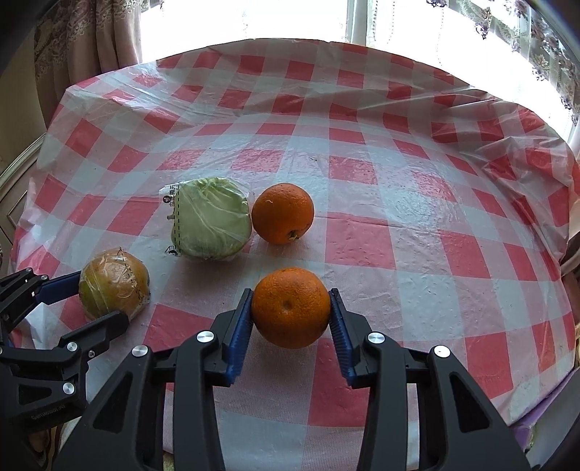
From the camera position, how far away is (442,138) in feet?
1.165

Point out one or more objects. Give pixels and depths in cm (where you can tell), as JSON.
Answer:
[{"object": "checked tablecloth", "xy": [399, 225], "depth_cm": 19.0}, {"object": "film-wrapped green fruit", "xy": [214, 222]}]

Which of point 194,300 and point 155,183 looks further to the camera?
point 155,183

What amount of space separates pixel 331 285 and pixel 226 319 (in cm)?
8.1

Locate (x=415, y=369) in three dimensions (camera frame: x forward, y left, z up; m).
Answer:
(0.062, -0.045, -0.047)

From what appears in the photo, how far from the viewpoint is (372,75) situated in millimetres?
376

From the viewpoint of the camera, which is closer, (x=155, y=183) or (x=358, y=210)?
(x=358, y=210)

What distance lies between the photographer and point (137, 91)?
290mm

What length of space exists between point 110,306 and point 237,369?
0.336 feet

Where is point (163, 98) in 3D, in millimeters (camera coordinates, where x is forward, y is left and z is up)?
(332, 261, 289)

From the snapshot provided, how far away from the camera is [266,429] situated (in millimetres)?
88

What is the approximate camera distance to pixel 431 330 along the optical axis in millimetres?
124

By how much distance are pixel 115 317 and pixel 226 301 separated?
78 mm

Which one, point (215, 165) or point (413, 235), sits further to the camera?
point (215, 165)

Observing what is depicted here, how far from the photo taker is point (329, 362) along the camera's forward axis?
0.380 ft

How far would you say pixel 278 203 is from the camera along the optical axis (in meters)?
0.146

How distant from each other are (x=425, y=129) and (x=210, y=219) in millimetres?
469

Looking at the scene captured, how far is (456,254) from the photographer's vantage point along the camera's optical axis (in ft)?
0.552
